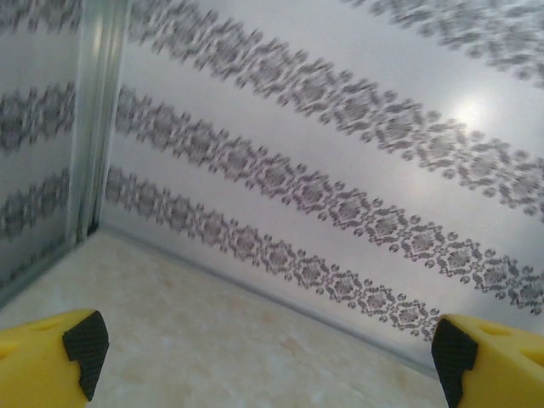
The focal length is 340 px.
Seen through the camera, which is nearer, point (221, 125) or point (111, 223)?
point (221, 125)

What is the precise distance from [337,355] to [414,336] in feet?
0.49

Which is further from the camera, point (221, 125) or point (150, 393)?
point (221, 125)

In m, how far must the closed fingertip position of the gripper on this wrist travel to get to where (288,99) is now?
0.39

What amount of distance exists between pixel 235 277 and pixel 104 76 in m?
0.37

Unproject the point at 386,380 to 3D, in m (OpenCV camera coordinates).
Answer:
(0.188, 0.272, 0.519)

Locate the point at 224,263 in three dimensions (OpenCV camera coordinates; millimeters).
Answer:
(-72, 97, 577)

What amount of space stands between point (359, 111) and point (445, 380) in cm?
38.4

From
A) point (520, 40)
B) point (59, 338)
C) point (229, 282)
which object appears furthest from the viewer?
point (229, 282)

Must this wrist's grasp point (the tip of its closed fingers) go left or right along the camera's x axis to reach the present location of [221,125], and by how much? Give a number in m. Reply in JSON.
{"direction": "left", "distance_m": 0.064}

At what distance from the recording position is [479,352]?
0.07 m

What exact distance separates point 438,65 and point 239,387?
0.46 metres

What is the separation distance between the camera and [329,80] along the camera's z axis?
417 mm

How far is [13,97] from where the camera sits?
358 millimetres

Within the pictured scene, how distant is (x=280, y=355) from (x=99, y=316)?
44.2 cm

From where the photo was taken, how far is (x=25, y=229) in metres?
0.47

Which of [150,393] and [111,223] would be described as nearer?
[150,393]

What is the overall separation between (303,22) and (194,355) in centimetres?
44.1

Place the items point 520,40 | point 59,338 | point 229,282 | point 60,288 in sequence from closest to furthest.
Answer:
point 59,338 < point 520,40 < point 60,288 < point 229,282

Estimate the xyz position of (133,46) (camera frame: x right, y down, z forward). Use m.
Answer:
(-0.177, -0.215, 0.443)

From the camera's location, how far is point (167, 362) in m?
0.42

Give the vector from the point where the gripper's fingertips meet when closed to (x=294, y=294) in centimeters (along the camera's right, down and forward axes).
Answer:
(4.8, 11.7, 48.5)

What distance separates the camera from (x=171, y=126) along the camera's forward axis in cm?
48.5

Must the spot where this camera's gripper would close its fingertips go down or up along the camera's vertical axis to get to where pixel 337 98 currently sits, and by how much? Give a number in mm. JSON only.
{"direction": "up", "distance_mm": 172}

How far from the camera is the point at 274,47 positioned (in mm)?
411

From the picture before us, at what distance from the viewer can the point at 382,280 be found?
532mm

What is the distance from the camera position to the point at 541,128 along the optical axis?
0.40m
